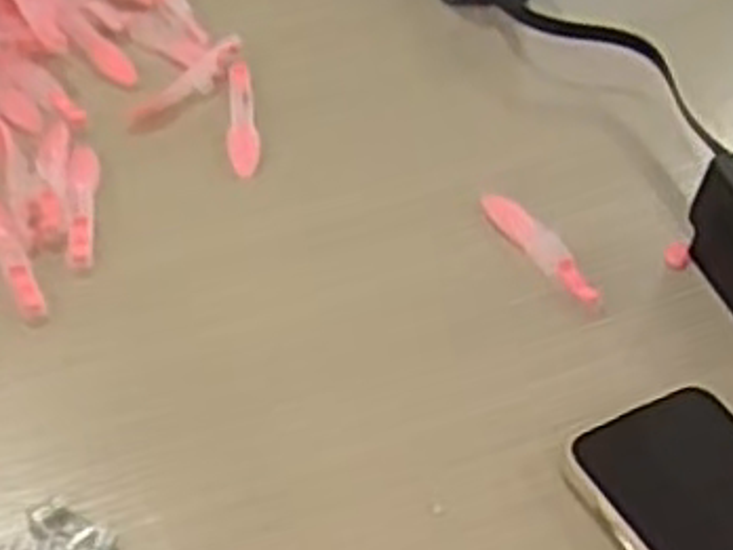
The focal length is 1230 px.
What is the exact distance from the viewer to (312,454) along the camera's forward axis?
458 millimetres

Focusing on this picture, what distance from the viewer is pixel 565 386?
1.581ft

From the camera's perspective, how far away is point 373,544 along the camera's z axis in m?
0.43

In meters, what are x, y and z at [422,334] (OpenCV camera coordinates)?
(0.023, 0.024, 0.502)

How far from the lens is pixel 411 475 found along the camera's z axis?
0.45m

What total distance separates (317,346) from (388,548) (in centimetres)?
9.8

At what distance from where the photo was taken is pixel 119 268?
51.2cm

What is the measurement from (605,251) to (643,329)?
4.4 cm

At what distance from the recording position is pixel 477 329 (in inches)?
19.89

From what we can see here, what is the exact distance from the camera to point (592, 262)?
0.53 metres

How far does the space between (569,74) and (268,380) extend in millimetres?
256

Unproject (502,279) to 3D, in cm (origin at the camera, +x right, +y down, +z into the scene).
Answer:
(5.8, 0.2, 52.4)

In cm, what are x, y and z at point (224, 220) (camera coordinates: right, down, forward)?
(-6.2, -2.4, 53.8)

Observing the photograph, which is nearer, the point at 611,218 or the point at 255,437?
the point at 255,437

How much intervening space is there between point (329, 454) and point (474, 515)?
0.192 feet

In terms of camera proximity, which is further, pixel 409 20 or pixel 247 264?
pixel 409 20

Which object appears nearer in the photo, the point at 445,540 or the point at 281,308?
the point at 445,540

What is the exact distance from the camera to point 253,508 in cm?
43.7

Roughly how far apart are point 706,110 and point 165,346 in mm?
430

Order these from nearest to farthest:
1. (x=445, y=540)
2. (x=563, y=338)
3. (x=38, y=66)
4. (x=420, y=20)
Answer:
(x=445, y=540) → (x=563, y=338) → (x=38, y=66) → (x=420, y=20)

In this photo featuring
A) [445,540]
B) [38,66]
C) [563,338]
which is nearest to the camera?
[445,540]

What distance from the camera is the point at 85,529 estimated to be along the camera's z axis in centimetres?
41.5

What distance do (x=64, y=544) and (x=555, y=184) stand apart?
27.9 cm
